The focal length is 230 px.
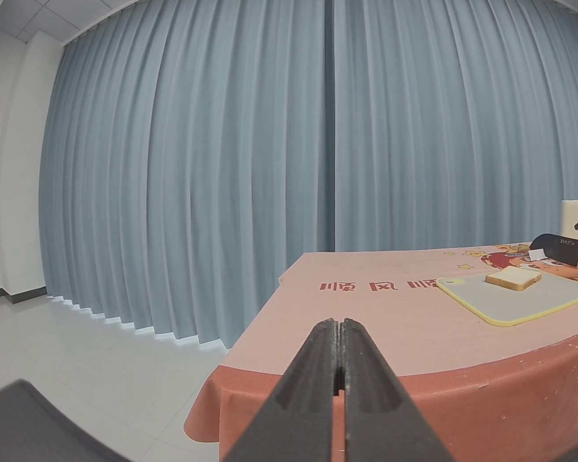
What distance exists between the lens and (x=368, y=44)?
102.9 centimetres

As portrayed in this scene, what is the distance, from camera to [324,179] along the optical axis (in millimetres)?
1182

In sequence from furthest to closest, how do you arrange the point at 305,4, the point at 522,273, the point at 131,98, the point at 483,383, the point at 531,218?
1. the point at 131,98
2. the point at 305,4
3. the point at 531,218
4. the point at 522,273
5. the point at 483,383

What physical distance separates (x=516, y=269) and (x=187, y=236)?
1.534 m

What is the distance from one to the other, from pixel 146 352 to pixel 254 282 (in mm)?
896

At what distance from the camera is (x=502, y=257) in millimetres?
468

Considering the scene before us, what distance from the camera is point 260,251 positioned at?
1.326 m

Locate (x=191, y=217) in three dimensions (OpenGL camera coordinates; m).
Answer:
(-0.595, 0.071, -1.382)

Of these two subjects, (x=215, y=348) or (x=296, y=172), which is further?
(x=215, y=348)

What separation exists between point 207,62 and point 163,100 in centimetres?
39.8

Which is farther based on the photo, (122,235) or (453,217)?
(122,235)

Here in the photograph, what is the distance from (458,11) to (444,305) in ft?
6.287

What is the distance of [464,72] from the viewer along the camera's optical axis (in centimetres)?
92.4

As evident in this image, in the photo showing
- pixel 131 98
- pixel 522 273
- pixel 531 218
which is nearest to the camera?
pixel 522 273

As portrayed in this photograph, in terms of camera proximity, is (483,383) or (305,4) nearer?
(483,383)

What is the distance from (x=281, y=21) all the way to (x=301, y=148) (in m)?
0.905

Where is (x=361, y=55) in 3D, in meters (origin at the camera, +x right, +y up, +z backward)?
(0.391, 1.036, -1.076)

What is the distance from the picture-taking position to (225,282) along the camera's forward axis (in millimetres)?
1395

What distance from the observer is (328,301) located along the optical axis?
368 mm

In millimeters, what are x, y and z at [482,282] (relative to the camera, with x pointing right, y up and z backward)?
(354, -108, -334)

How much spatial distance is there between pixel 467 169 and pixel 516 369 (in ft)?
4.211

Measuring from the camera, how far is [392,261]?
581mm

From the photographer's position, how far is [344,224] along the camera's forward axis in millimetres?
1165
